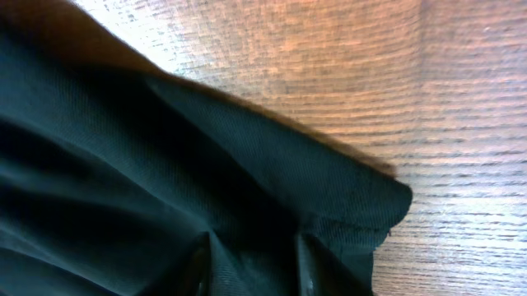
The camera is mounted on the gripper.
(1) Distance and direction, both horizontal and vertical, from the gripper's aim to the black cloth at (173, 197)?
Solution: 0.035 m to the left / 0.009 m up
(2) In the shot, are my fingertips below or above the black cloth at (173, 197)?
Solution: below
